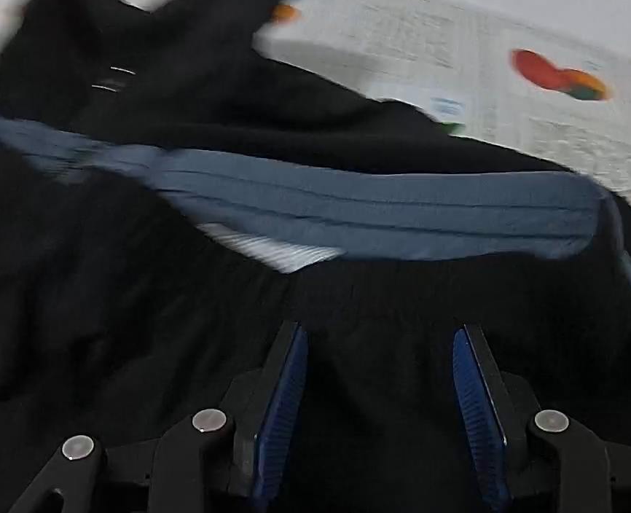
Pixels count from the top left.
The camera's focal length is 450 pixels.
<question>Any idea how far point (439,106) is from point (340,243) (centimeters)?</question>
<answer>13.2</answer>
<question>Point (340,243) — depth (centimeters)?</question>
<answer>17.0</answer>
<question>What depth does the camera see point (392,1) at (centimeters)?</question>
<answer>32.7</answer>
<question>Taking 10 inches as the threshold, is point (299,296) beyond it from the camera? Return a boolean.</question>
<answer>False</answer>
